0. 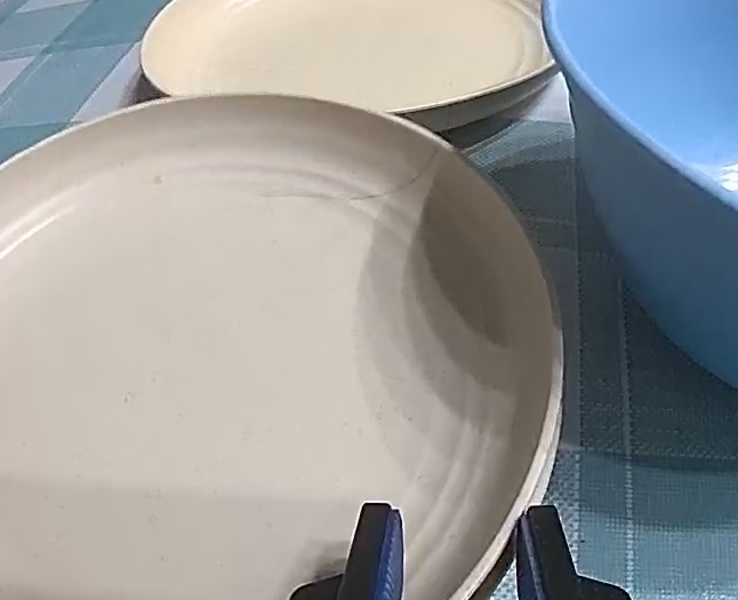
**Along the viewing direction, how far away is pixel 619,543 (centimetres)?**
15.9

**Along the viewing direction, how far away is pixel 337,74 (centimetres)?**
31.0

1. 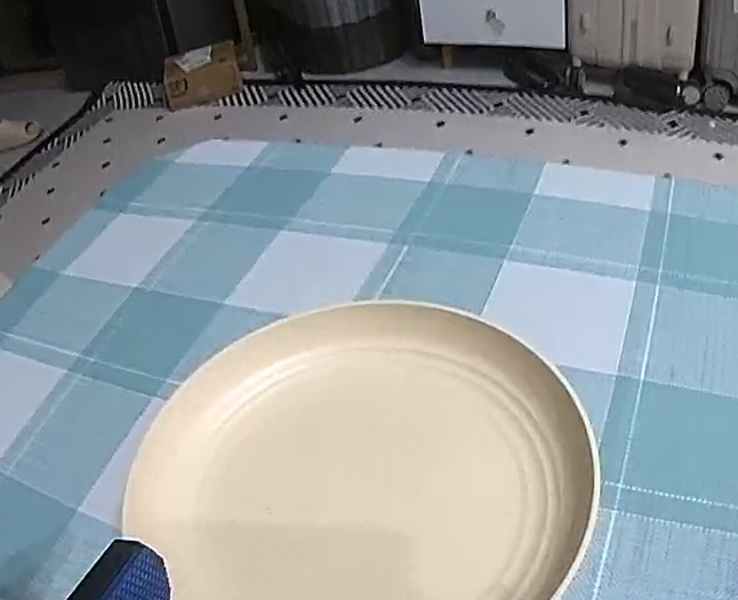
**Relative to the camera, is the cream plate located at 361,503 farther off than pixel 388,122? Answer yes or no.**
No.

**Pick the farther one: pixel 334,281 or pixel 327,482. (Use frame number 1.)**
pixel 334,281

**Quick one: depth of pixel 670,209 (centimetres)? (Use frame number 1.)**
44.9

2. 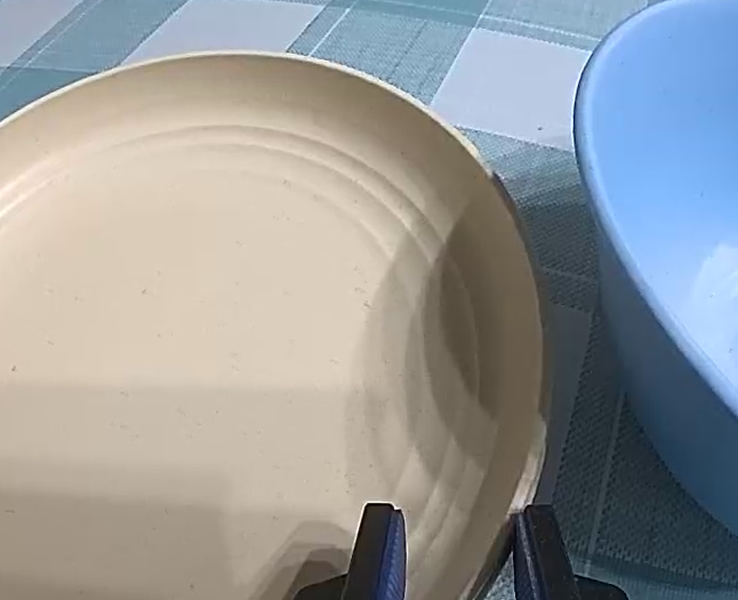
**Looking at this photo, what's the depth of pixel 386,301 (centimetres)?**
18.6

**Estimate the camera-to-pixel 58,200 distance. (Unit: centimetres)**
21.6

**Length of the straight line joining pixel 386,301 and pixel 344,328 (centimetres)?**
1.3

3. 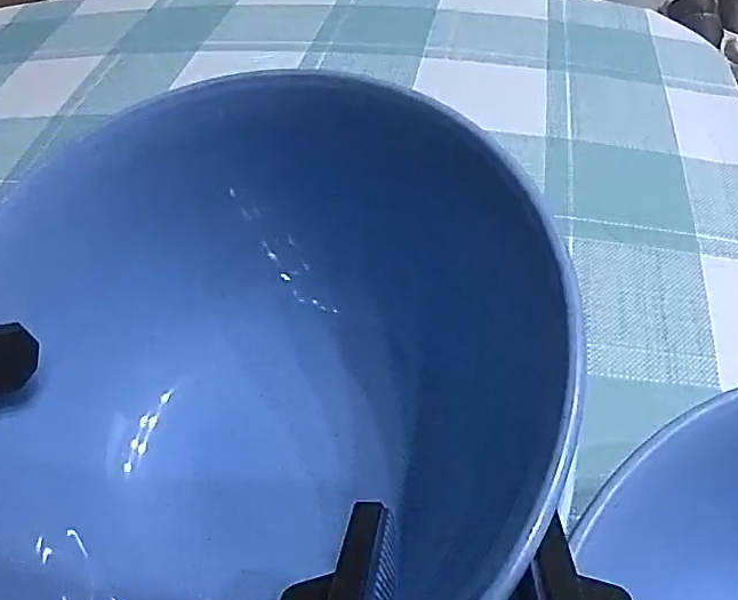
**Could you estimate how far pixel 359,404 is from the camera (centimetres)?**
19.4

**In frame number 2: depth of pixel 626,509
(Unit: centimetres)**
17.4

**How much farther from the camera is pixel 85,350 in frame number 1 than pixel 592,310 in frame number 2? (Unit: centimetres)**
22.5

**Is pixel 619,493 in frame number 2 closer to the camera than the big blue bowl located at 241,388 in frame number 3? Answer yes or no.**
Yes.

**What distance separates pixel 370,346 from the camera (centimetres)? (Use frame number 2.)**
18.2

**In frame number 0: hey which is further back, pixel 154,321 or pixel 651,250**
pixel 154,321

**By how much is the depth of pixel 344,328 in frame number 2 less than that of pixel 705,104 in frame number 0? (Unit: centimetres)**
3.1

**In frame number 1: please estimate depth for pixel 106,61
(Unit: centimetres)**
222.7

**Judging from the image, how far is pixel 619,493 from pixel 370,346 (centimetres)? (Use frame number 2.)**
7.9

